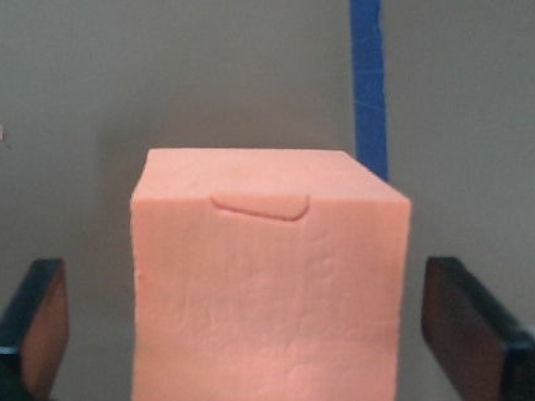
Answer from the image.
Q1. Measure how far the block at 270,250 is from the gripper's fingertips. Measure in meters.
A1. The gap is 0.031 m.

